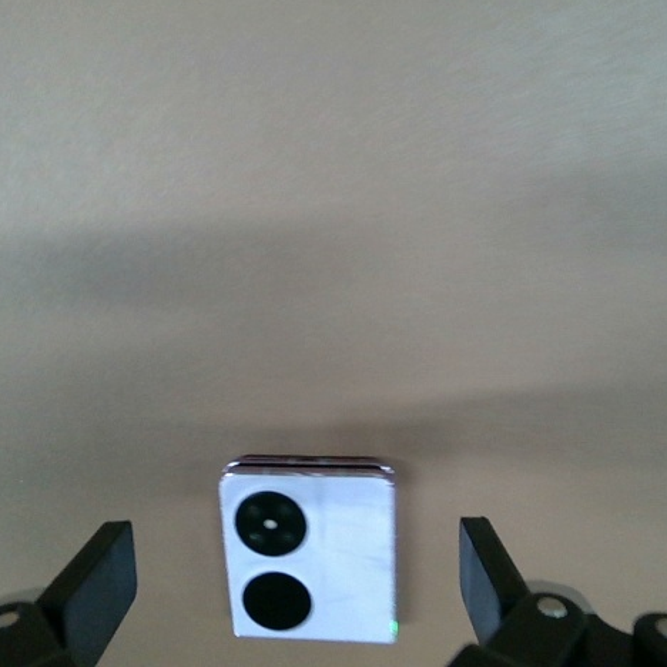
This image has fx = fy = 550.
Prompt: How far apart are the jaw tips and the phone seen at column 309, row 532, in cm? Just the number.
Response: 7.0

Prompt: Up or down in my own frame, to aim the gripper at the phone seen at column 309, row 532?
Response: down

